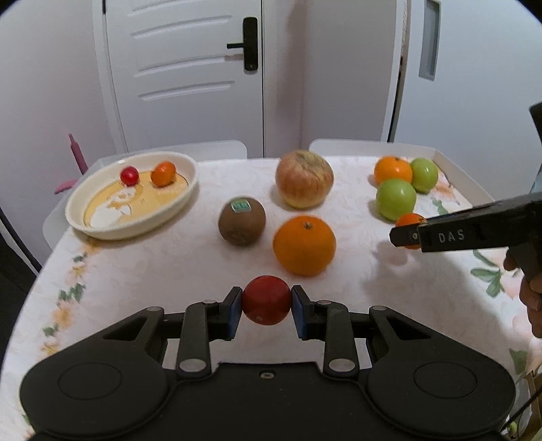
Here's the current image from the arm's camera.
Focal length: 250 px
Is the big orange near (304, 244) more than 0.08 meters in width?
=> no
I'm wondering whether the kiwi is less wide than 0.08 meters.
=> yes
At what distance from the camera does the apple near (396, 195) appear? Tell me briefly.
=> Close to 0.268 meters.
